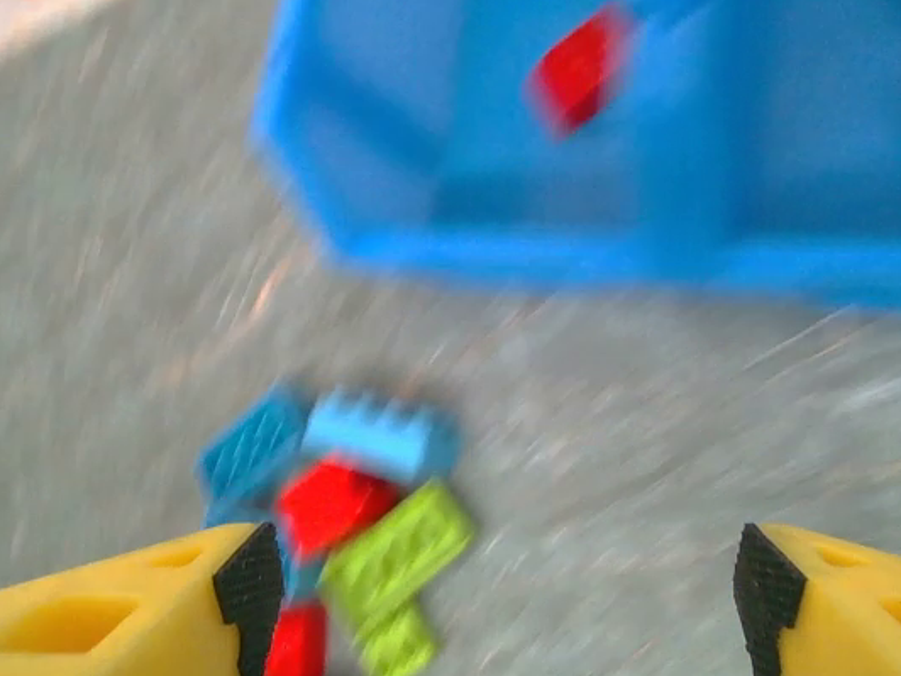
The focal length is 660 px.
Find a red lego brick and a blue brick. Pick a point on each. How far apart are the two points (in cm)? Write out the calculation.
Red lego brick: pixel (334, 500), depth ≈ 29.4 cm
Blue brick: pixel (405, 444), depth ≈ 28.4 cm
Difference across the image ≈ 4.3 cm
Depth difference = 29.4 − 28.4 = 1.0 cm
Total distance = √(difference across the image² + depth difference²) = √(4.3² + 1.0²) = 4.4 cm
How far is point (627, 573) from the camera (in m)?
0.27
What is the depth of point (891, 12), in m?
0.26
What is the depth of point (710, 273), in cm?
22.0
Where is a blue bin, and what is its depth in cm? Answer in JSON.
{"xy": [815, 131], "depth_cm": 26.6}
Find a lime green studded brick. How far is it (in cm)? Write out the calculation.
Pixel: (380, 571)
Edges: (330, 604), (461, 510)
Size in pixels = √((461 − 330)² + (604 − 510)²) = 161 px
True size ≈ 7.5 cm
Depth = focal length × true size / size in pixels = 660 × 7.5 / 161 = 30.7 cm
